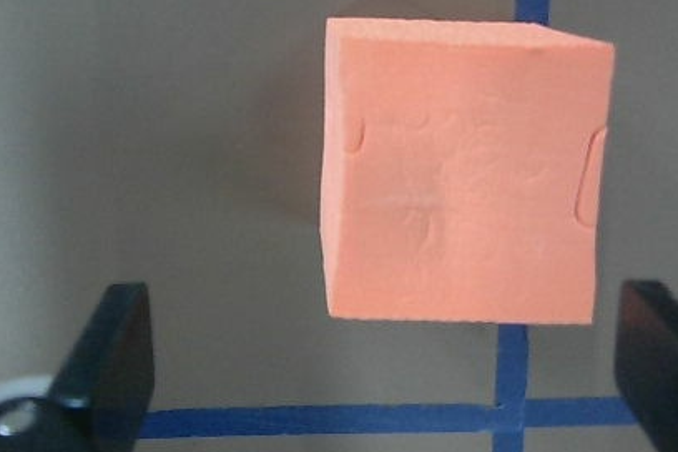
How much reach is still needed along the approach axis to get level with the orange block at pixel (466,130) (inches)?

0.4in

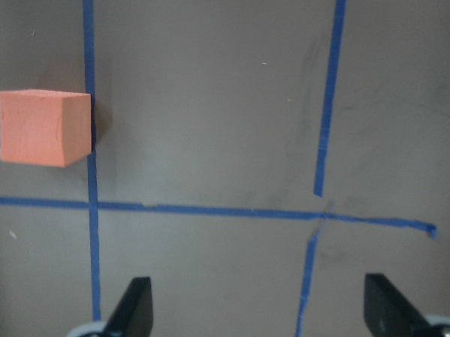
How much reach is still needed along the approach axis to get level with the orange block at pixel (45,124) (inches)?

5.8in

